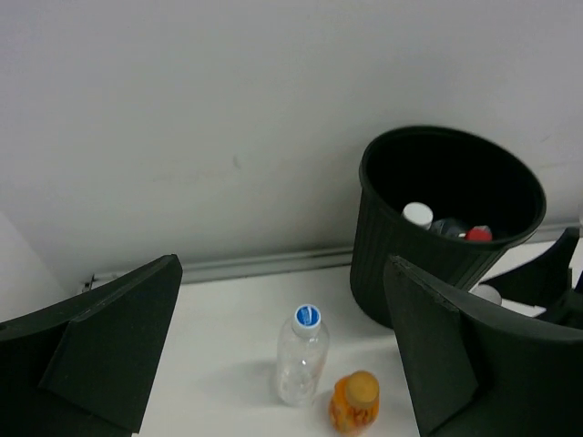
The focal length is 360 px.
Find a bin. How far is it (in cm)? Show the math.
Pixel: (450, 170)
Edge pixels: (350, 276), (499, 147)
Size in pixels = √((499 - 350)² + (276 - 147)²) = 197 px
Actual size ≈ 30.7 cm
Depth = focal length · actual size / size in pixels = 360 · 30.7 / 197 = 56.1 cm
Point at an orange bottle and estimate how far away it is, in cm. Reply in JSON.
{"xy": [352, 409], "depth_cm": 43.7}
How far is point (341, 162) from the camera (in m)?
0.612
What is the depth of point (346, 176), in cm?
63.4
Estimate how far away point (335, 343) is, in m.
0.586
